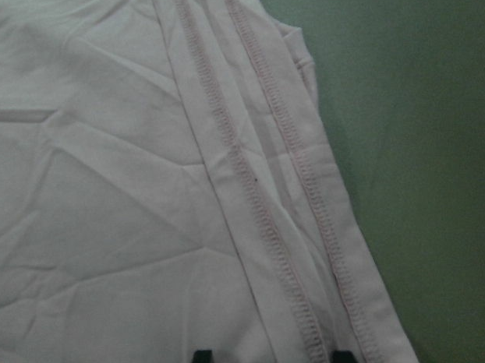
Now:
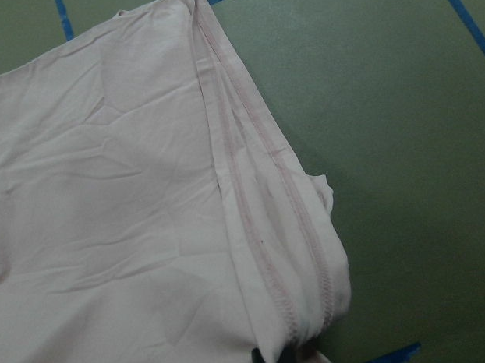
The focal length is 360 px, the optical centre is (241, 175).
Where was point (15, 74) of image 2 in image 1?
out of view
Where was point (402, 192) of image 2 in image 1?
out of view
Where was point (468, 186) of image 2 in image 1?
out of view
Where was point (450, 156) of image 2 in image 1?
out of view
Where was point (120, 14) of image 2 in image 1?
out of view
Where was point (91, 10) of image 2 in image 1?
out of view
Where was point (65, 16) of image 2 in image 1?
out of view
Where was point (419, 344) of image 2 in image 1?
out of view
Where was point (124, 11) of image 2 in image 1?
out of view
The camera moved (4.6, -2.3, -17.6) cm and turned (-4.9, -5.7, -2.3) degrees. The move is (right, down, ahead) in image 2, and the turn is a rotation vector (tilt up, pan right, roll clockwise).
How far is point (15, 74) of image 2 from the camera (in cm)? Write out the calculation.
Match in image 1: out of view, so can't triangulate
Depth by eye ≈ 41.0 cm
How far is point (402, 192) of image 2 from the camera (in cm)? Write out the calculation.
Match in image 1: out of view, so can't triangulate
Depth by eye ≈ 32.3 cm
